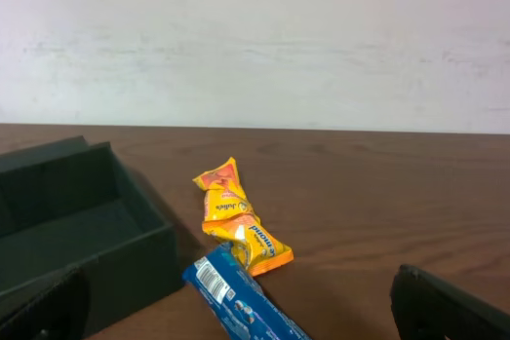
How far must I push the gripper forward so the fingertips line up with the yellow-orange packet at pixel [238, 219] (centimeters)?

Close to 20.3 cm.

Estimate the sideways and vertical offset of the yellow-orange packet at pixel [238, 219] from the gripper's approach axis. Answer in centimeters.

Shift 0.1 cm to the right and 10.5 cm down.

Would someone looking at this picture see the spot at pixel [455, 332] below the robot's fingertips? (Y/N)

Y.

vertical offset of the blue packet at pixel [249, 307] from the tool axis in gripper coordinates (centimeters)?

For the arm to point straight at the blue packet at pixel [249, 307], its up/down shift in gripper coordinates is 11.3 cm down.

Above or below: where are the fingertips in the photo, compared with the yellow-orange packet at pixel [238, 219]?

The fingertips appear below the yellow-orange packet at pixel [238, 219] in the photo.

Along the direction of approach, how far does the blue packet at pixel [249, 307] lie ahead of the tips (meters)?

Still 0.097 m.

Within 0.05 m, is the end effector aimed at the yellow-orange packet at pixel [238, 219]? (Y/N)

N.

